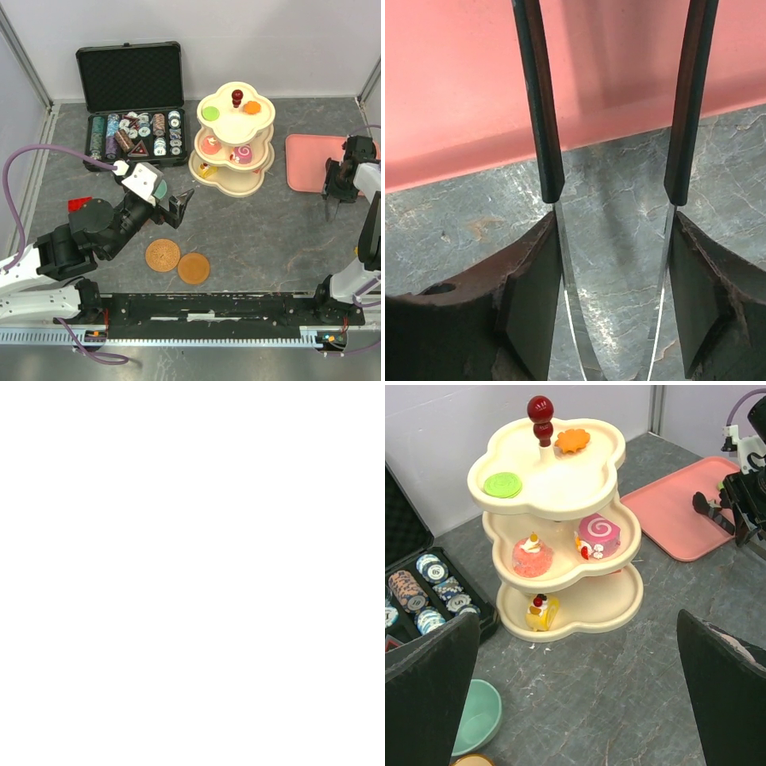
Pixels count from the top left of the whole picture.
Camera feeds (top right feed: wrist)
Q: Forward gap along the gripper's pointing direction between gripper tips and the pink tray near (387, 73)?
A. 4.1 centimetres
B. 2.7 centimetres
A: A.
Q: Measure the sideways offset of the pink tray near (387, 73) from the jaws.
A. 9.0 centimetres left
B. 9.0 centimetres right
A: A.
